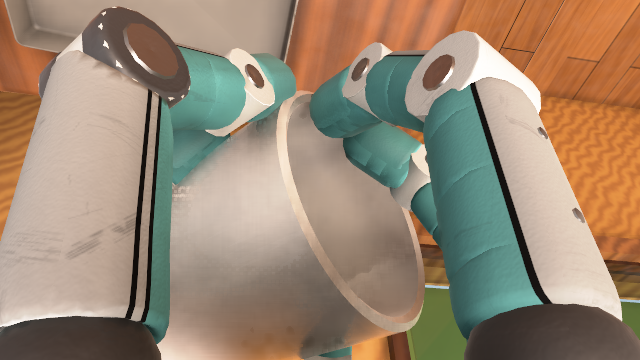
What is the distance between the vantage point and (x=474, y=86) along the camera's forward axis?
67mm

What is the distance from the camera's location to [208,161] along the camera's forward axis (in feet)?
0.408

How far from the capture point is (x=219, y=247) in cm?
10.8

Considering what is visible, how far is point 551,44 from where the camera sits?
1493 millimetres

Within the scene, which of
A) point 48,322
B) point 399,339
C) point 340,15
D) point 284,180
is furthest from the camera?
point 399,339

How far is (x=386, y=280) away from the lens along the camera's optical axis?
15.2 centimetres

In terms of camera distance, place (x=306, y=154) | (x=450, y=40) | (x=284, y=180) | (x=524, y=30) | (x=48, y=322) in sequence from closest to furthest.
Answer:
(x=48, y=322), (x=450, y=40), (x=284, y=180), (x=306, y=154), (x=524, y=30)

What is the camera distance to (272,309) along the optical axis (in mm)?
106

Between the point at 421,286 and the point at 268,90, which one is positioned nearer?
the point at 268,90

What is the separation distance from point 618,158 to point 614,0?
0.528 metres

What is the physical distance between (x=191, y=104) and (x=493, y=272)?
2.37 inches

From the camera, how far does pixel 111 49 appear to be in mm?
62

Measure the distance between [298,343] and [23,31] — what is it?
0.656 meters

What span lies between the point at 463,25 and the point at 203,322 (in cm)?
153.5

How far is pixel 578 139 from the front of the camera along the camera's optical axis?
1460 mm

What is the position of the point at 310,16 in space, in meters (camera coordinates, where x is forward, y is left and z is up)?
(0.593, 0.014, 0.234)

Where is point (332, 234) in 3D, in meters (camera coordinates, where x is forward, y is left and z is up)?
(0.176, -0.005, -0.023)

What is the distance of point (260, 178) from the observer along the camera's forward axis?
0.103m

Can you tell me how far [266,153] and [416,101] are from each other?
1.67 inches

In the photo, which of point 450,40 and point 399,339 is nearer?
point 450,40

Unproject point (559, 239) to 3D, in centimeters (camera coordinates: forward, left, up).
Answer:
(4.8, -2.8, -0.7)

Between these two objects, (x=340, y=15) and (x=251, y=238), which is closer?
(x=251, y=238)

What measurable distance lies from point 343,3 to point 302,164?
47.9cm
